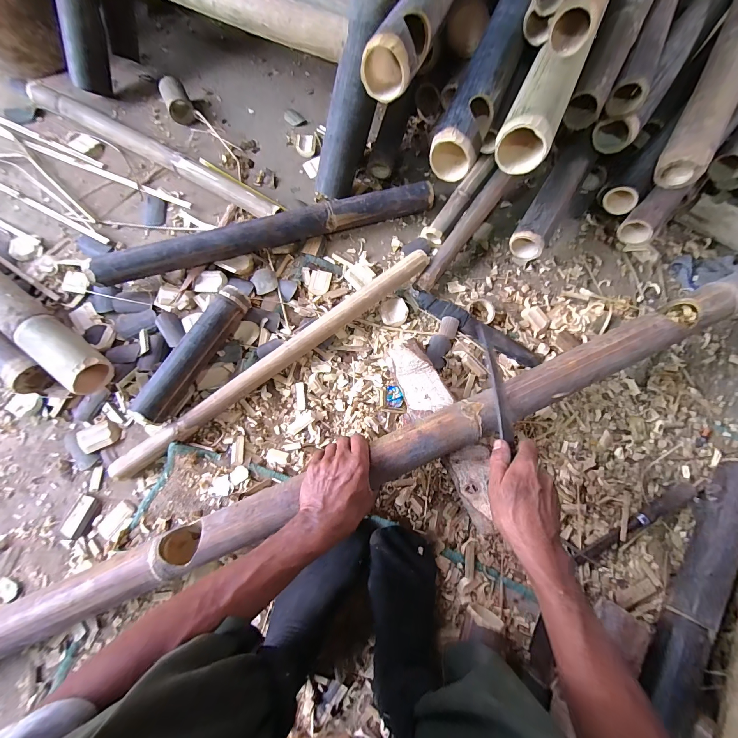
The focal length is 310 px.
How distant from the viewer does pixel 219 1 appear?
1.731 feet

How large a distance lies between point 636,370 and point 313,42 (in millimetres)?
812

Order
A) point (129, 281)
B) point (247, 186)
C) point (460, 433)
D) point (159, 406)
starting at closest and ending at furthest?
point (460, 433)
point (159, 406)
point (129, 281)
point (247, 186)

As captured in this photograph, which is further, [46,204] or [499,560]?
[46,204]

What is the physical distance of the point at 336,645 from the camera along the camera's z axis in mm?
483

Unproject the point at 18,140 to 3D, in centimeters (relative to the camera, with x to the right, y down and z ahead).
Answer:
(-75.9, -49.5, 67.7)

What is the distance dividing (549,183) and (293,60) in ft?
2.275

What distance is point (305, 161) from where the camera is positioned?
2.275 feet

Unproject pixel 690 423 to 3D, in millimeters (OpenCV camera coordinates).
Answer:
(578, 98, 561)

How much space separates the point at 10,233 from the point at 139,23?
625mm

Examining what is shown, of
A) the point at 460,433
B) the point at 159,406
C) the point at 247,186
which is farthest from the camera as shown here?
the point at 247,186

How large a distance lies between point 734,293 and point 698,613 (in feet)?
1.562

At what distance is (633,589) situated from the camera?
1.638ft

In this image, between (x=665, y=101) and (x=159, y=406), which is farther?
(x=665, y=101)

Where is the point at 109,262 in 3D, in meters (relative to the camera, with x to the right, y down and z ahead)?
(-0.451, -0.186, 0.543)

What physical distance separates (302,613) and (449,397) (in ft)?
1.228

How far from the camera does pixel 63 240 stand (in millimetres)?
630

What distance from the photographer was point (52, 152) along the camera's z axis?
677 millimetres

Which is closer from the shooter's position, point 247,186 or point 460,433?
point 460,433

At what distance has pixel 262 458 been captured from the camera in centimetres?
53.8

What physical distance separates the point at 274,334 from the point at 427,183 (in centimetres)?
42.9

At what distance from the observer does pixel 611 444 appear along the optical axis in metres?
0.545

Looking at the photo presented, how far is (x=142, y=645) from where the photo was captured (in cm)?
26.7
